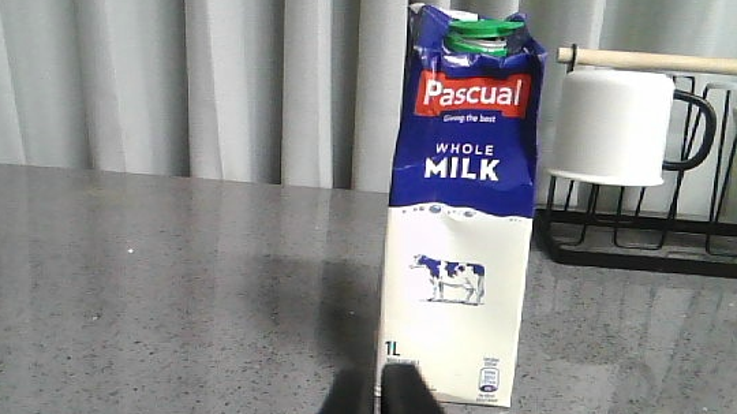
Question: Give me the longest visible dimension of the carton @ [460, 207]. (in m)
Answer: Estimated 0.192 metres.

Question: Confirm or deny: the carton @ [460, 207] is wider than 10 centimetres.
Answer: No

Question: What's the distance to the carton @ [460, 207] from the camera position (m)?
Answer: Depth: 0.327 metres.

